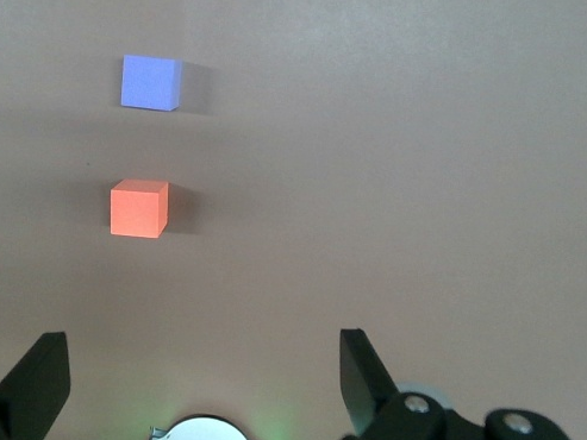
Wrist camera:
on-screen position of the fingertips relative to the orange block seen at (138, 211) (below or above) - below
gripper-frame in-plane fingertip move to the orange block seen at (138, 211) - 10.8 centimeters left, 4.1 centimeters down
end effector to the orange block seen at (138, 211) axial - 42.4 centimeters
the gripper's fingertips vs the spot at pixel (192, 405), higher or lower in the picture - higher
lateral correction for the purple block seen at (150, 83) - left
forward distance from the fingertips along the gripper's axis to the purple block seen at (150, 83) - 40.3 centimeters
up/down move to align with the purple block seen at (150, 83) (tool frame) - 11.8 centimeters up
